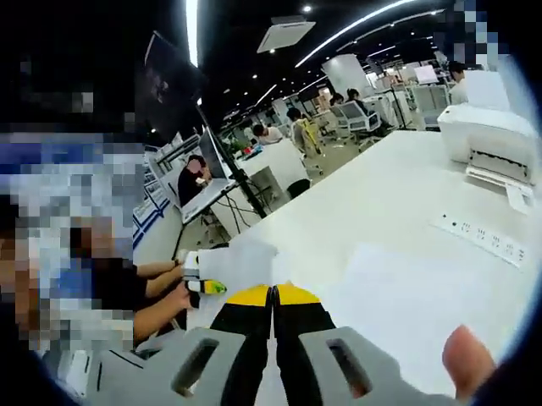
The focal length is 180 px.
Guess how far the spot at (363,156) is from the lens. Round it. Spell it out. Twenty-six inches.
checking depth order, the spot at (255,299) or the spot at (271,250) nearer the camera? The spot at (255,299).
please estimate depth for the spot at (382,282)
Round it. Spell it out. Nine inches.
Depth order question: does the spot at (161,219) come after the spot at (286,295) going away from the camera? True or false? True.
